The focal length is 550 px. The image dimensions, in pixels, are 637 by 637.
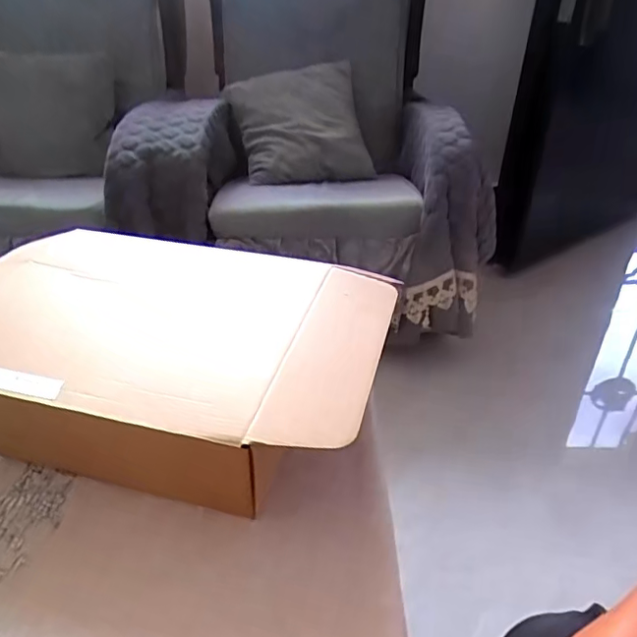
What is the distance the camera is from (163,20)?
66.28 inches

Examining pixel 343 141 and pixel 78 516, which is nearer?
pixel 78 516

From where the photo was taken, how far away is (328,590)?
0.38 m

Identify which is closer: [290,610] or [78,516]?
[290,610]

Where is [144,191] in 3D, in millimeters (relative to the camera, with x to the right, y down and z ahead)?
(-376, -274, 1188)

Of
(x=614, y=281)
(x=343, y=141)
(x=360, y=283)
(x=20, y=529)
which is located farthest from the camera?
(x=614, y=281)

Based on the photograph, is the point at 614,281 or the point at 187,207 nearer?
the point at 187,207

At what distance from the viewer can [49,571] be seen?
389 mm

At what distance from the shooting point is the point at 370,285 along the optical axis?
0.56 metres

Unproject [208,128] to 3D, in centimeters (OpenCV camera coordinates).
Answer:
(-26.2, -45.5, 131.9)

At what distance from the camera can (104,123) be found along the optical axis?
1.53m

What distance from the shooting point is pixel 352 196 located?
52.44 inches

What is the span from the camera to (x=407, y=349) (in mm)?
1412

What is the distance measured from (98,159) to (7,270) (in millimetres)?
1097

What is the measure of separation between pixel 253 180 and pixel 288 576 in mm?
1274

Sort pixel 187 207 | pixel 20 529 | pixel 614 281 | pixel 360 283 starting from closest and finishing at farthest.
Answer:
pixel 20 529 < pixel 360 283 < pixel 187 207 < pixel 614 281

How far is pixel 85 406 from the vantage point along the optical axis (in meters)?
0.41

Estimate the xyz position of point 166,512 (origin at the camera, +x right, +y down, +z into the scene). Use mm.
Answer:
(-118, 151, 428)

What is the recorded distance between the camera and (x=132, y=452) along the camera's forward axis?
0.43 m

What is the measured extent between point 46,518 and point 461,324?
115.1 cm

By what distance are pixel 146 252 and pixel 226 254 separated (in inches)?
3.80

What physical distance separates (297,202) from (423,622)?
0.88 metres

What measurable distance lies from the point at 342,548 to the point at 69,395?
0.24 meters
